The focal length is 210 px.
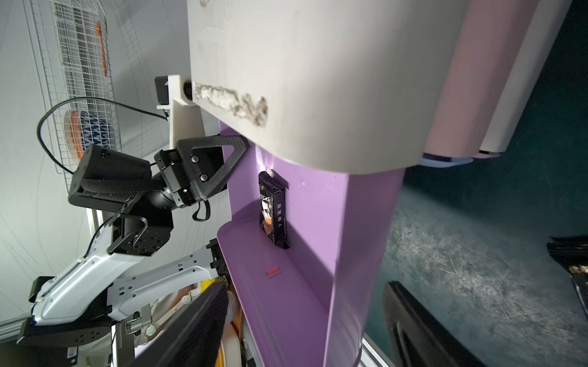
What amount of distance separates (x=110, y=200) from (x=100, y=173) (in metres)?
0.035

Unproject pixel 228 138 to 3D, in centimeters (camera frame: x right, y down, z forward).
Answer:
(-7.4, -4.5, 22.6)

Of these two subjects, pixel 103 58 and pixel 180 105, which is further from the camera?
pixel 103 58

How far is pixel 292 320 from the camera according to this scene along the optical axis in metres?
0.179

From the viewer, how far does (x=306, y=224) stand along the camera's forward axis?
7.98 inches

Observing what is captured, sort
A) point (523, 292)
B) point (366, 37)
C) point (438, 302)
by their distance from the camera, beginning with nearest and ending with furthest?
point (366, 37) → point (523, 292) → point (438, 302)

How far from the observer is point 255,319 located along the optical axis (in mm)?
177

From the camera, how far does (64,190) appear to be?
560mm

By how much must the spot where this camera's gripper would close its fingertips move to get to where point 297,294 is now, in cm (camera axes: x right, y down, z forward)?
(-0.3, 5.0, 10.4)

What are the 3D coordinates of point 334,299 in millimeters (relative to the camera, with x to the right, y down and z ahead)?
(19, 52, 98)

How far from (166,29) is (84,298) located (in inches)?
24.30

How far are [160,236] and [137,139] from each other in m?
0.452

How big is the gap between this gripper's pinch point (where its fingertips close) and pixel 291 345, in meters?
0.097

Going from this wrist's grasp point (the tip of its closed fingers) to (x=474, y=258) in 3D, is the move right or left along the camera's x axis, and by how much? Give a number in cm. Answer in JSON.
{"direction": "right", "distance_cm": 17.6}

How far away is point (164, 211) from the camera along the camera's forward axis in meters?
0.297

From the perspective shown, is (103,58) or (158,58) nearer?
(103,58)

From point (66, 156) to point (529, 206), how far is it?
865 mm

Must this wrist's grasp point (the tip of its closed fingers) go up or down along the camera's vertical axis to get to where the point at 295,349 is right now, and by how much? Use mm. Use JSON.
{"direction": "down", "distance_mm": 70}

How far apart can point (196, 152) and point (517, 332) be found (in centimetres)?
35.2

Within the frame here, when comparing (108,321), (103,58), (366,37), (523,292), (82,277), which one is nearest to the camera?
(366,37)

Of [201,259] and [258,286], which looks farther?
[201,259]

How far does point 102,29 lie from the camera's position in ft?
1.596

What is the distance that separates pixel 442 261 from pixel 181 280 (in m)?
0.469

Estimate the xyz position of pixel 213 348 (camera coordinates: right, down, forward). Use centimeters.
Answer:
(-3.4, 6.4, 8.5)

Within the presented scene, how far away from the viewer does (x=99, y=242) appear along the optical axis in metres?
0.297

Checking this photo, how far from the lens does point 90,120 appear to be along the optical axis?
507mm

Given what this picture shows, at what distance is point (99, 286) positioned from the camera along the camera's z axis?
1.081 feet
